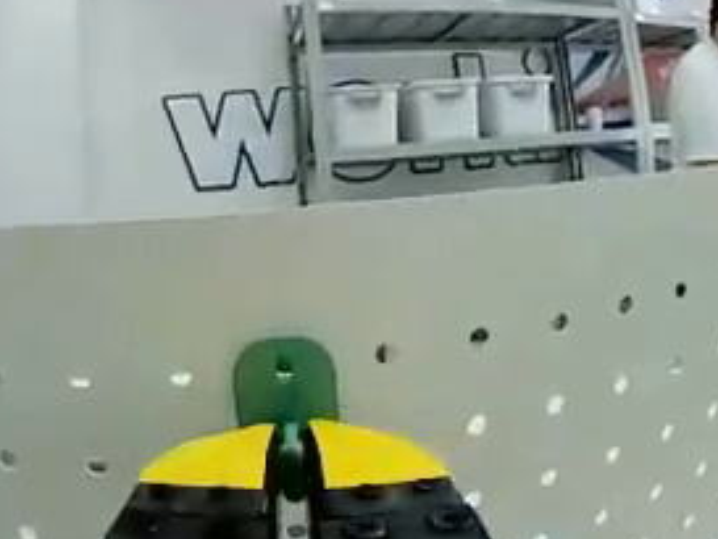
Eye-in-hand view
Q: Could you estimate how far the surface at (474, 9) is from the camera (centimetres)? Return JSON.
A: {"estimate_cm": 207.0}
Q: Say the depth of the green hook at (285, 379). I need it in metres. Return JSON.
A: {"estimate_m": 0.130}
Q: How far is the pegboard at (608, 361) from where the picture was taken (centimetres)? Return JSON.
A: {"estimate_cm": 16.2}
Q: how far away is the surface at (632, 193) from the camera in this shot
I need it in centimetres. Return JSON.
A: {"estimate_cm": 15.6}
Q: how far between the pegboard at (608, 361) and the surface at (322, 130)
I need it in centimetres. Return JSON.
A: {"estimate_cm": 179.3}
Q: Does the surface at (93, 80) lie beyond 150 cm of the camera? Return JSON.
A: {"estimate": true}
